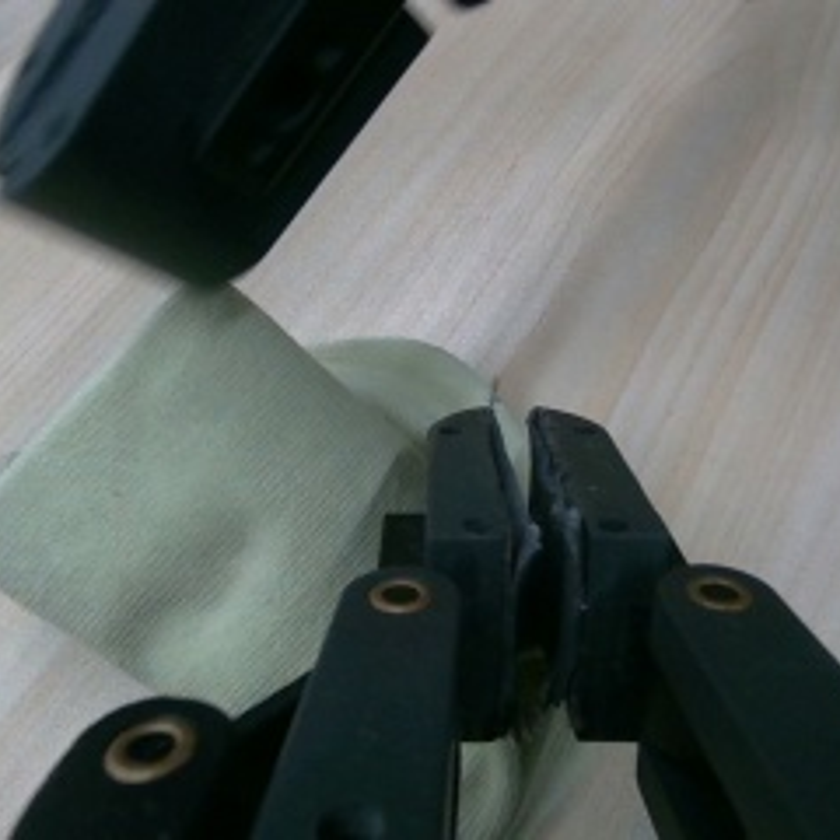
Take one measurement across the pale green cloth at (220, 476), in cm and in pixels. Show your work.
Actual size: about 4.3 cm
Edge pixels: (98, 649), (307, 355)
Size in the image = sqrt((307 - 98)^2 + (649 - 355)^2) = 361 px
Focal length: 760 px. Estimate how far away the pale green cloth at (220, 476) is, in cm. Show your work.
Distance from the camera = focal length * actual size / size in the image = 760 * 4.3 / 361 = 9.1 cm
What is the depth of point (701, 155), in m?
0.16
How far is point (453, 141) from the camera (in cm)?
16.9
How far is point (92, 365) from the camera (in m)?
0.15
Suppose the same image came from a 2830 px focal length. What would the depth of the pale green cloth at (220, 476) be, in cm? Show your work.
Distance from the camera = focal length * actual size / size in the image = 2830 * 4.3 / 361 = 33.7 cm
